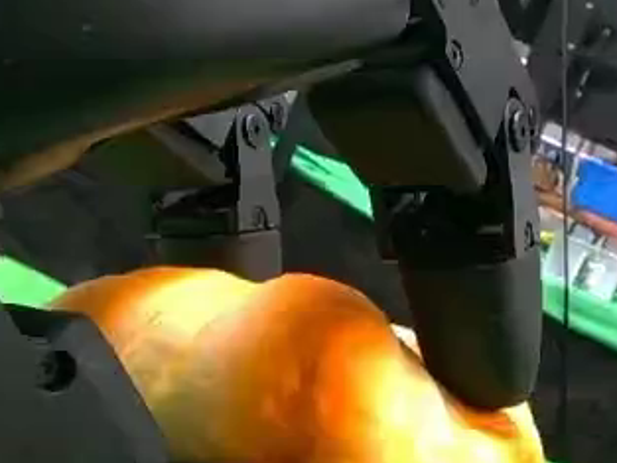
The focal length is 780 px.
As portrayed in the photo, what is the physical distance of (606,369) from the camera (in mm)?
963

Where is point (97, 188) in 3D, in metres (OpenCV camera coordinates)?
(-0.241, -0.050, 0.951)

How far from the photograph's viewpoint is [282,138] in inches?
35.33

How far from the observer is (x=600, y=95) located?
7.834 feet

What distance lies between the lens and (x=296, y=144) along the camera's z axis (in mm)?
911

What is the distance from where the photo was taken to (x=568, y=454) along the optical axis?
3.251ft

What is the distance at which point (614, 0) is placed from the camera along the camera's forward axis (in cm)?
237.1

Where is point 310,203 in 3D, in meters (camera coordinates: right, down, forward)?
(0.005, -0.033, 0.938)

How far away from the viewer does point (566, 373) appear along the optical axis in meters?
0.97

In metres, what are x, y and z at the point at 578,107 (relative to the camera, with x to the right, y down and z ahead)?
(0.875, -0.407, 2.438)

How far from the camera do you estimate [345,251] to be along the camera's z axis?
37.28 inches

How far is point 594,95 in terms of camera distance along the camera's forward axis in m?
2.40
